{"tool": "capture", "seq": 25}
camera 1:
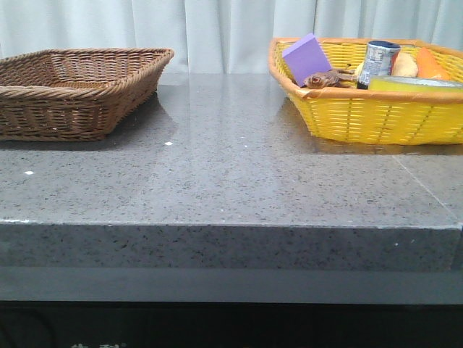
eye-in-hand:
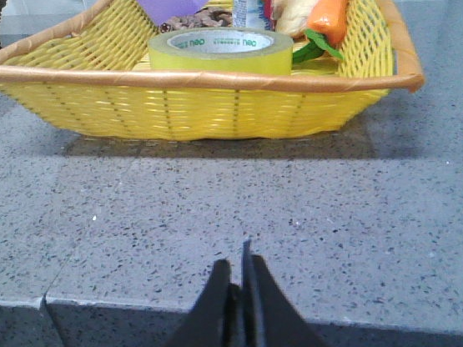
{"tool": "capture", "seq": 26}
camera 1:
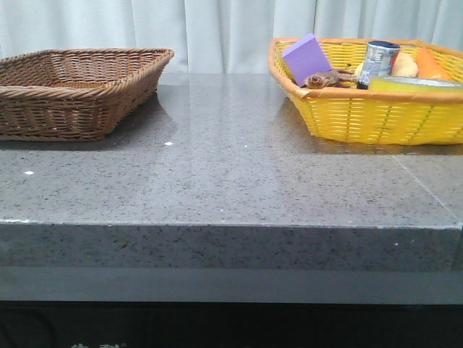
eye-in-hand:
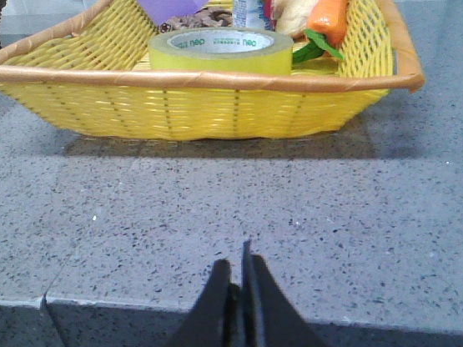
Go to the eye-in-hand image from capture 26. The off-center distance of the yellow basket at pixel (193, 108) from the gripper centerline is 0.030 metres left.
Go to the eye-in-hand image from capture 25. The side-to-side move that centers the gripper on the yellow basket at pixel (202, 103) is 0.024 metres left.
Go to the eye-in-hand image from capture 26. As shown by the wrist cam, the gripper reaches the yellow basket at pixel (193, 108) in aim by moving up.
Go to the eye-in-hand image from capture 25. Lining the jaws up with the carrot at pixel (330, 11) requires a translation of 0.094 metres right and 0.080 metres up.
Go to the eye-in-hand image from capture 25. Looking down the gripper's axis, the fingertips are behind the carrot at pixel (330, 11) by 0.350 metres.
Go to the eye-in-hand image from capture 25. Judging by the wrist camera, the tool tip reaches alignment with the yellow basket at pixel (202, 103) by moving up.
